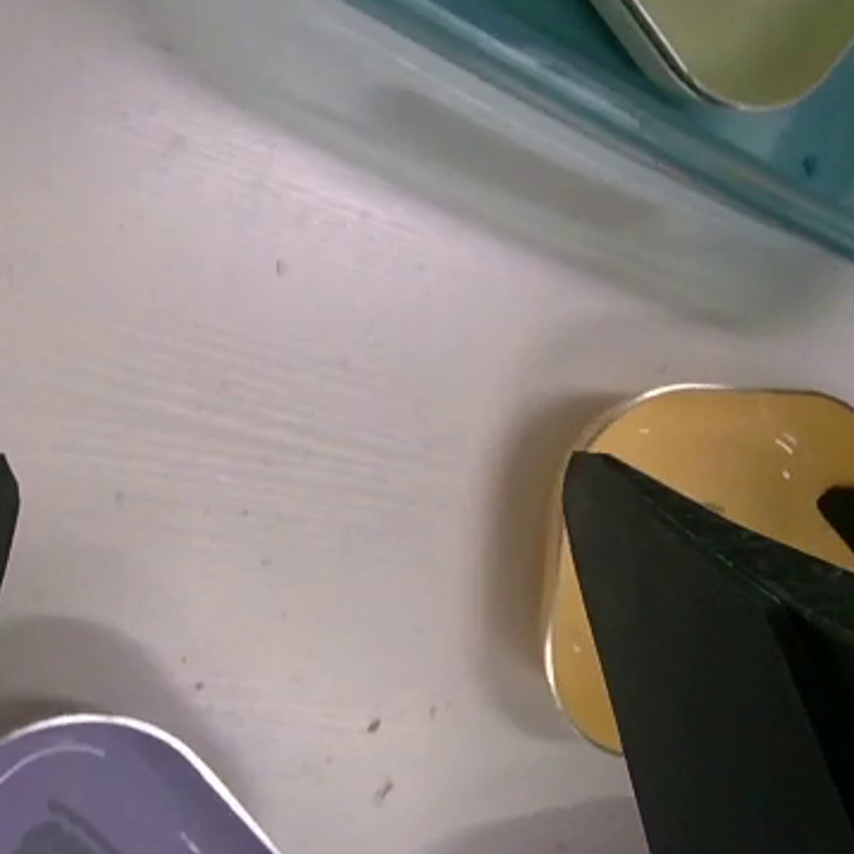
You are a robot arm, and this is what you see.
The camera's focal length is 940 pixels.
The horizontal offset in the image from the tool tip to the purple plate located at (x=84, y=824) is 2.9 inches to the left.
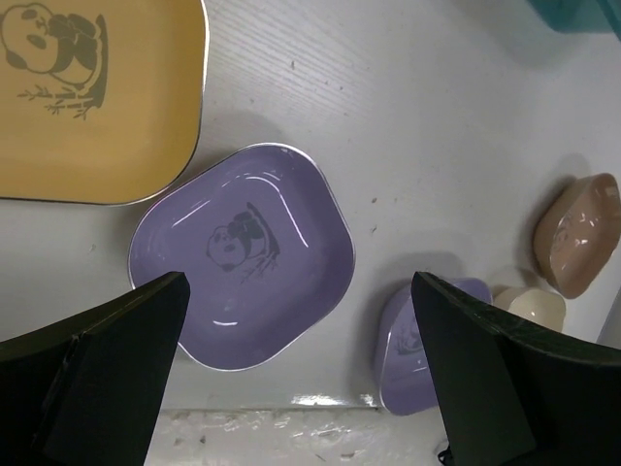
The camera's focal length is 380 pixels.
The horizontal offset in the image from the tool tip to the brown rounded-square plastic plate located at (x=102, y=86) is 4.6 inches to the left.
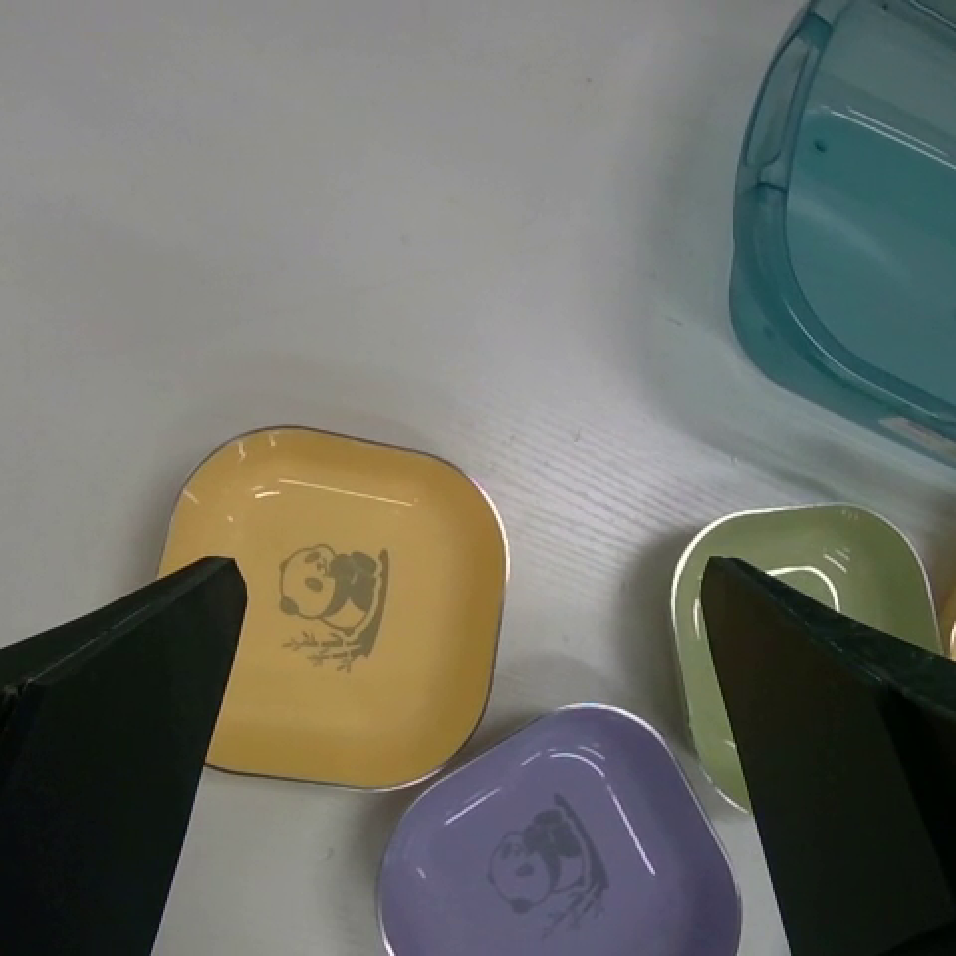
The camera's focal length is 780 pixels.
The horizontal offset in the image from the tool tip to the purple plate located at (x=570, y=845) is 1.5 inches to the right.
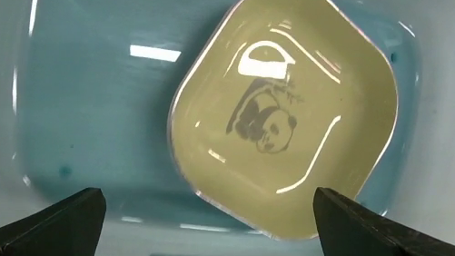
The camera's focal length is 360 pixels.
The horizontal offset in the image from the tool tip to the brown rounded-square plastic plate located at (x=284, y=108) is 2.0 inches to the right.
